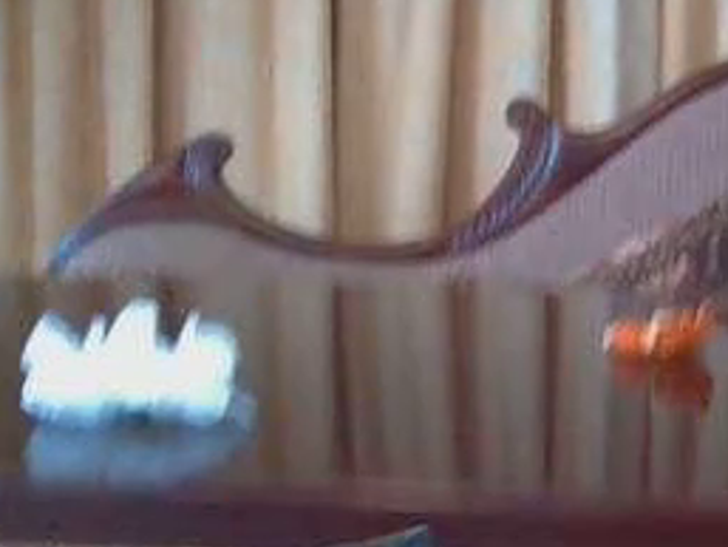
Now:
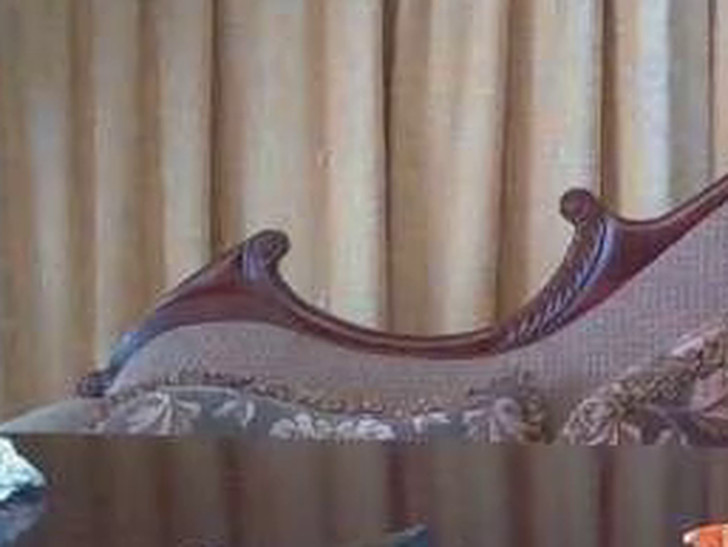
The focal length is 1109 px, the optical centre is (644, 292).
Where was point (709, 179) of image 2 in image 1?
[656, 92]
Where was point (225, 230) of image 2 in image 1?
[167, 135]
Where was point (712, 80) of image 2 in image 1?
[662, 0]
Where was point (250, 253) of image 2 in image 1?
[193, 159]
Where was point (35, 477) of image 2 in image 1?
out of view
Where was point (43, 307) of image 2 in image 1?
out of view
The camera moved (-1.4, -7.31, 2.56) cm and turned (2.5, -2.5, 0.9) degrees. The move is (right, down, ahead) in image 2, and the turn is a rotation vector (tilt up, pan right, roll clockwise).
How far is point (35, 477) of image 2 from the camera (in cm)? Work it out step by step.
In image 1: out of view, so can't triangulate
Depth ≈ 64.1 cm
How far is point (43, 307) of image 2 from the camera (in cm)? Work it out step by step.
In image 1: out of view, so can't triangulate
Depth ≈ 246.8 cm
